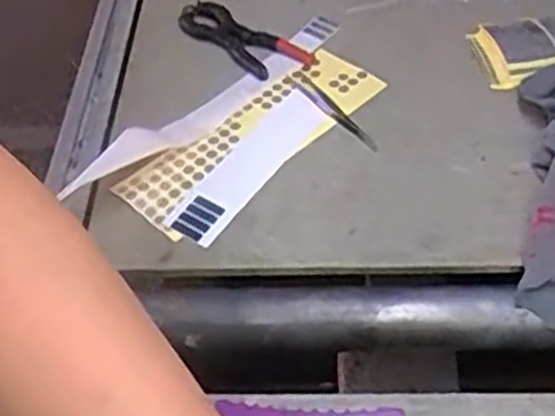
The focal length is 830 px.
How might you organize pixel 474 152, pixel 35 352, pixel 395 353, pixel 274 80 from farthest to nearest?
1. pixel 274 80
2. pixel 474 152
3. pixel 395 353
4. pixel 35 352

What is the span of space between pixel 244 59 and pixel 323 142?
4.99 inches

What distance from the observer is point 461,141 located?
0.711 m

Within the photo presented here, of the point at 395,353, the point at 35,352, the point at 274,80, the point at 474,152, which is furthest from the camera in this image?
the point at 274,80

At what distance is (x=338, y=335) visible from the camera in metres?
0.612

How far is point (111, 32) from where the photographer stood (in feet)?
2.794

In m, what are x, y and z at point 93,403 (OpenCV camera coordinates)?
(-0.067, 0.071, 0.305)

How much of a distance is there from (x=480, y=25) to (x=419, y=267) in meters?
0.297

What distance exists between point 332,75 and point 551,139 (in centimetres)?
21.1

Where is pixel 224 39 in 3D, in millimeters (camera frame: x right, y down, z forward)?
(-50, -161, 796)

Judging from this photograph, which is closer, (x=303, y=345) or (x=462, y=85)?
(x=303, y=345)

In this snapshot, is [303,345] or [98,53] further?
[98,53]

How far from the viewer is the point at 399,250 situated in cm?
63.3

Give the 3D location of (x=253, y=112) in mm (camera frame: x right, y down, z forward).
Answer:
(-22, -86, 752)

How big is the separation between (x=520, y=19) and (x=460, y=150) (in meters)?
0.189

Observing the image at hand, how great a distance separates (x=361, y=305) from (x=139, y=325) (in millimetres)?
308

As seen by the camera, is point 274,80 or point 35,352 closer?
point 35,352

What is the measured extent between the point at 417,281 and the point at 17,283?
376 millimetres

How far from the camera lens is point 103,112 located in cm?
76.6

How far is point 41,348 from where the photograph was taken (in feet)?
1.006

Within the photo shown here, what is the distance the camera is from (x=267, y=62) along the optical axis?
78.7 centimetres

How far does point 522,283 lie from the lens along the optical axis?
0.614m

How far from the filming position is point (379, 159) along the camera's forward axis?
0.701m
